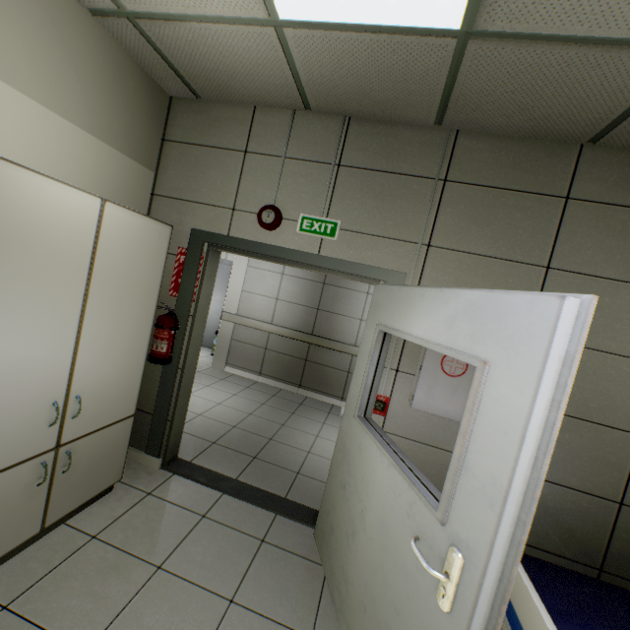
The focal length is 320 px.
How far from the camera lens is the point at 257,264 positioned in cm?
605

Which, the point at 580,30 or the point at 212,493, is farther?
the point at 212,493

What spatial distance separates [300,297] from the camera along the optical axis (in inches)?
231

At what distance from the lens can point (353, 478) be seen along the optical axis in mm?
2043

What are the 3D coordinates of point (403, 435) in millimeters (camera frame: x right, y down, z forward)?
(679, 929, 2428)

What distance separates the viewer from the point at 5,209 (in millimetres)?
1348

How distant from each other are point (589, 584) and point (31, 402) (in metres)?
3.25

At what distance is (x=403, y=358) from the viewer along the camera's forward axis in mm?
2420

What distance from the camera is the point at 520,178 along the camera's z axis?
2.23 metres

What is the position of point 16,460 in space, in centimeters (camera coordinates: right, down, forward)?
(-157, 76, 165)

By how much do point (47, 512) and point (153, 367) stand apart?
3.98ft

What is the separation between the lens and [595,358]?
7.07 ft

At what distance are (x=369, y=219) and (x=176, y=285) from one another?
1769 mm

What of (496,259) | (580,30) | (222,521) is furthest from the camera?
(222,521)

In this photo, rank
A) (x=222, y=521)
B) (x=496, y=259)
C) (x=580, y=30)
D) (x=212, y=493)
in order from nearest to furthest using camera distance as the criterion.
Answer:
(x=580, y=30), (x=496, y=259), (x=222, y=521), (x=212, y=493)

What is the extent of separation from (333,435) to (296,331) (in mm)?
2072

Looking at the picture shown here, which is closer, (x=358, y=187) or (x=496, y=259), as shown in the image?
(x=496, y=259)

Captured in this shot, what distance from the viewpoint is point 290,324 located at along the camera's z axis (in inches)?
233

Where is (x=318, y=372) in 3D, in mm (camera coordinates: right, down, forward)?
(64, 1065, 5828)

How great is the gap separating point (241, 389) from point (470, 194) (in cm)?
447

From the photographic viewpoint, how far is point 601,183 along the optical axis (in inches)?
83.9

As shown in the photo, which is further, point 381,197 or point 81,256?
point 381,197

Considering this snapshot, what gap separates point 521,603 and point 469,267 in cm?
190
